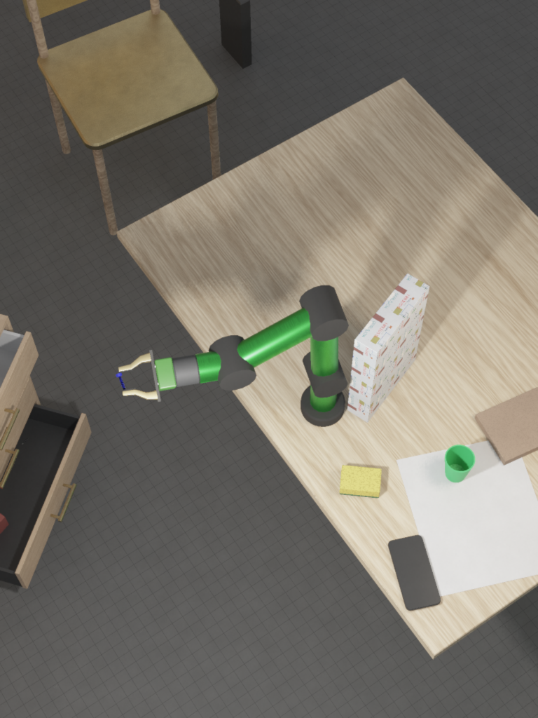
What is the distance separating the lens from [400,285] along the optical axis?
100.79 inches

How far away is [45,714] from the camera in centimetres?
324.8

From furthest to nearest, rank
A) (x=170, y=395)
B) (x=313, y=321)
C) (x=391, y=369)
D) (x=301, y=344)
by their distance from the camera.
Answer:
1. (x=170, y=395)
2. (x=301, y=344)
3. (x=391, y=369)
4. (x=313, y=321)

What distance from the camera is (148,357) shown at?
94.81 inches

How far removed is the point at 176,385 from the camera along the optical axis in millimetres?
2413

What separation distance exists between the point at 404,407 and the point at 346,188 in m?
0.624

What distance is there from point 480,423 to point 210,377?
2.216ft

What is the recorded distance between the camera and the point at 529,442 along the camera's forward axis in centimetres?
270.6

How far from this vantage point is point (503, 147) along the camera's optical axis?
4165mm

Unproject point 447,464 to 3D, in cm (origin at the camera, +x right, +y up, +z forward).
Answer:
(38.0, -22.5, 262.1)

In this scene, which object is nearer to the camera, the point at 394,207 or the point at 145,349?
the point at 394,207

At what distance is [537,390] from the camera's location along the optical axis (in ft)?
9.080

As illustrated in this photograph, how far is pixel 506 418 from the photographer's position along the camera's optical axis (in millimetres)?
2735

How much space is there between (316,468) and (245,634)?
839mm

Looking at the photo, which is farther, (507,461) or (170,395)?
(170,395)

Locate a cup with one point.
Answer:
(458, 463)

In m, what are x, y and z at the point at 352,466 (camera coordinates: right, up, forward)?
(0.180, -0.233, 2.668)

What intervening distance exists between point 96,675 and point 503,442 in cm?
132.2

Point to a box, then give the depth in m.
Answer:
(387, 347), 2.528 m
